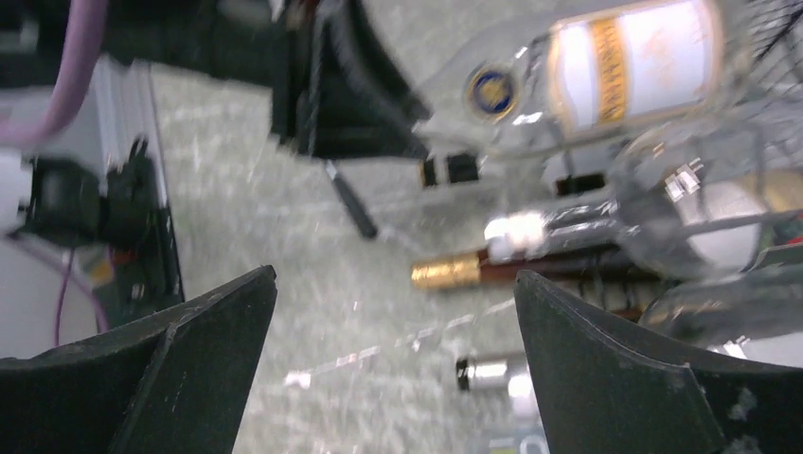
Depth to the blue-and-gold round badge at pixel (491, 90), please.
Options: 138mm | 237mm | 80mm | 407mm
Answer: 237mm
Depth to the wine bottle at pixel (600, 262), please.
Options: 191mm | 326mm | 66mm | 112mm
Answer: 326mm
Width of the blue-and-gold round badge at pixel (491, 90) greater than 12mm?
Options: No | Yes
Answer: Yes
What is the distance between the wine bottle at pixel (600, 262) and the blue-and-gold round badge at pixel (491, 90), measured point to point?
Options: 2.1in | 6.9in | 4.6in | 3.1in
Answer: 6.9in
